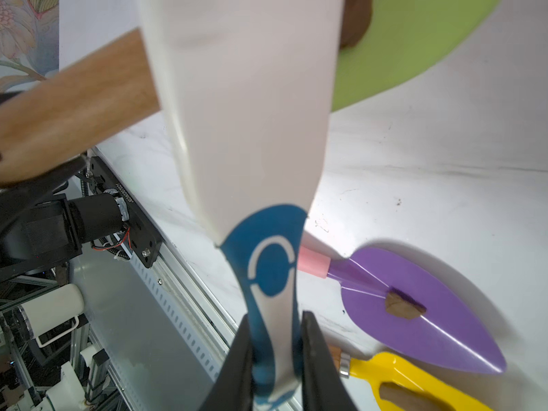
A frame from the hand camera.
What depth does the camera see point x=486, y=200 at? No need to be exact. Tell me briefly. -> The camera sees point x=486, y=200 at a depth of 14 centimetres.
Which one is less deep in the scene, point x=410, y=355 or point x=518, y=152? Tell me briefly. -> For point x=410, y=355 versus point x=518, y=152, closer to the camera is point x=518, y=152.
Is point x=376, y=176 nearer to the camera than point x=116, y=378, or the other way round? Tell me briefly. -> Of point x=116, y=378 and point x=376, y=176, nearest the camera position is point x=376, y=176.
